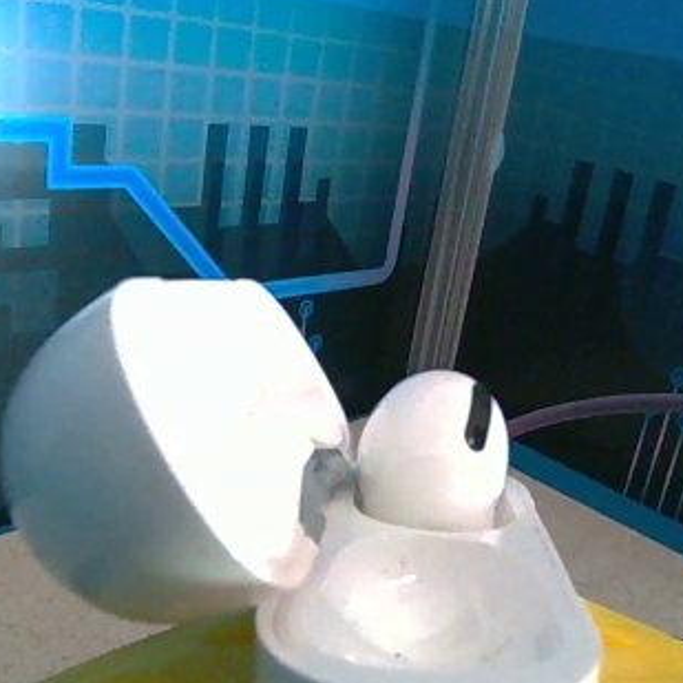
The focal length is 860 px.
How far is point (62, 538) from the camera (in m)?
0.07
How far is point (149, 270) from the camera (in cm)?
67.7
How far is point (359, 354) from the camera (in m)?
0.91
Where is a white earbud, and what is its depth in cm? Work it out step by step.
Pixel: (434, 445)
Opposite edges: (359, 450), (507, 450)
Apparent size = 507 - 359 = 148 px
Physical size ≈ 1.6 cm
Distance from the camera = focal length * physical size / apparent size = 860 * 1.6 / 148 = 9.3 cm
